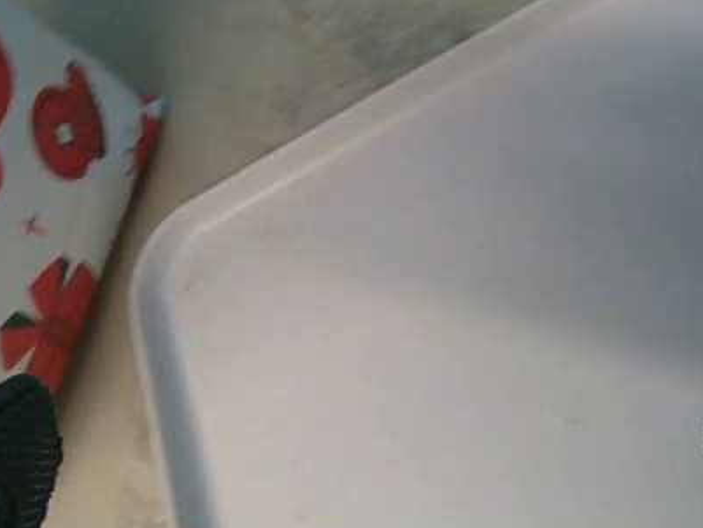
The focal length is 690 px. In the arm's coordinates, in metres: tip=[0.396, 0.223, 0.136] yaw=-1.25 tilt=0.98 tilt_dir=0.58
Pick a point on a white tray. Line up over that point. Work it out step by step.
White tray: at (439, 337)
Spot straight below the gripper: (540, 459)
Offset right in the picture ≈ -0.029 m
Offset up in the picture ≈ 0.038 m
Picture right, in the arm's axes = (cos(yaw), sin(yaw)) = (cos(-1.25), sin(-1.25)) = (0.315, -0.949)
Picture up, in the arm's axes = (-sin(yaw), cos(yaw)) = (0.949, 0.315)
Move = offset right × picture right + offset up × picture up = -0.029 × (0.315, -0.949) + 0.038 × (0.949, 0.315) = (0.027, 0.039) m
Target = tip + move = (0.396, 0.223) + (0.027, 0.039) = (0.423, 0.262) m
Distance to move = √(0.027² + 0.039²) = 0.047 m
Already lined up (within 0.02 m)? 0.047 ≥ 0.02, so no
